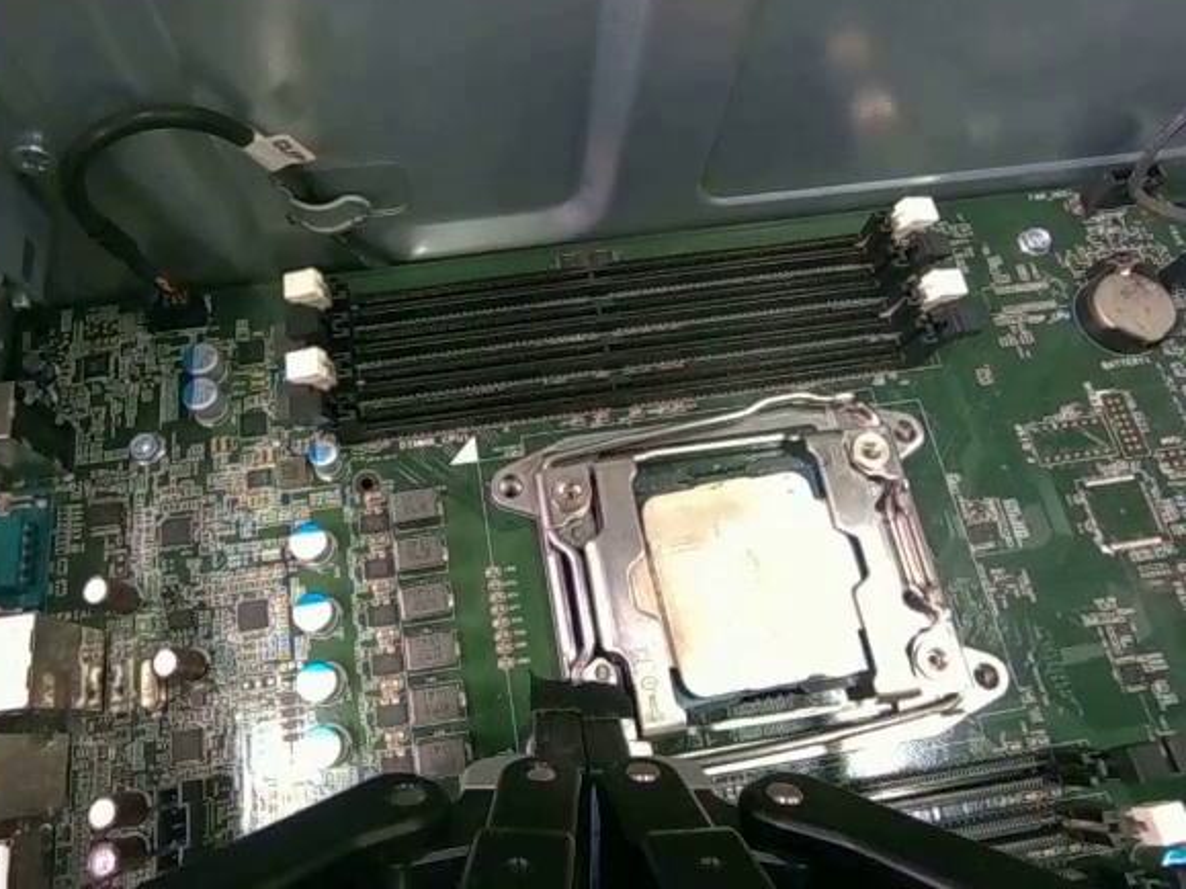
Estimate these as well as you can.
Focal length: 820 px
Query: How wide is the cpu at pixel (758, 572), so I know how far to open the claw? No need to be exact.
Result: approx. 46 millimeters
